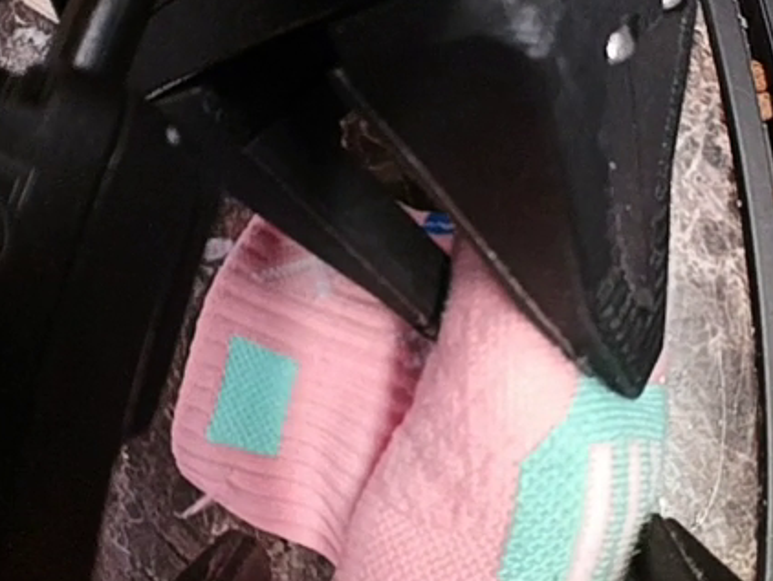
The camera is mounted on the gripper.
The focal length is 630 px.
the fabric located at (475, 481) lateral position vs fingertips = 0.3 cm right.
Image-frame vertical shift to point the gripper at the fabric located at (475, 481) = Up.
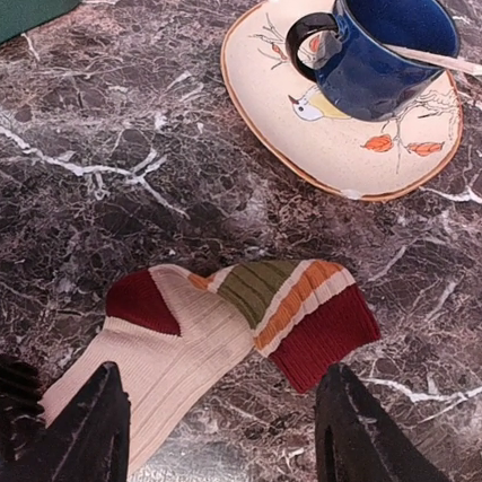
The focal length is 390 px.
the tan sock located at (173, 335) lateral position vs fingertips = 3.1 cm left.
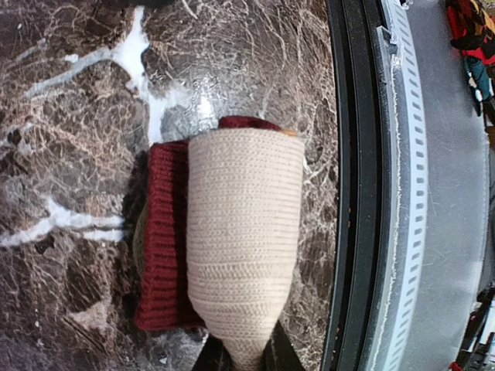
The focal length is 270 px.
the beige sock located at (244, 170) lateral position vs fingertips = 0.1 cm left.
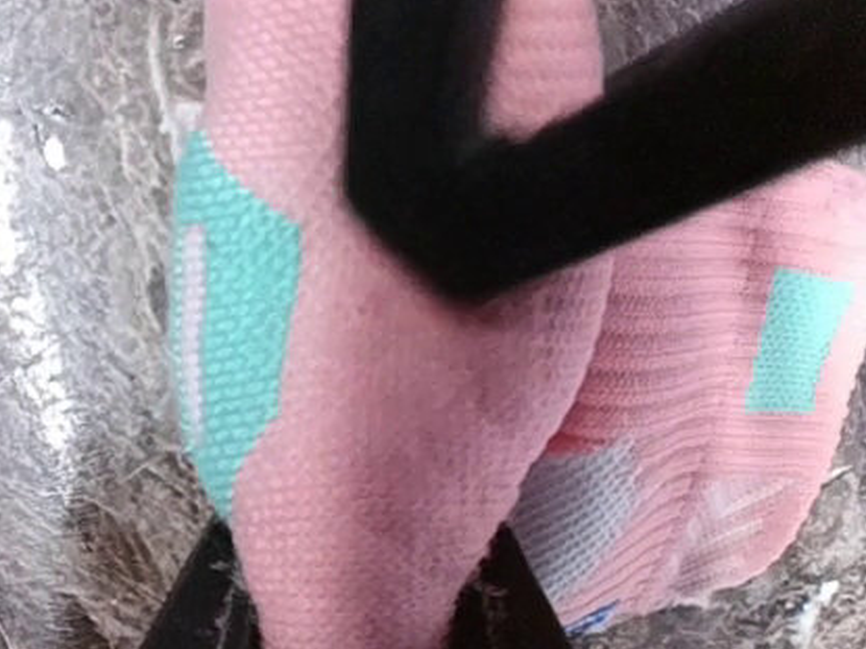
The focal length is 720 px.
the fabric located at (645, 401) lateral position vs fingertips = 3.7 cm right.
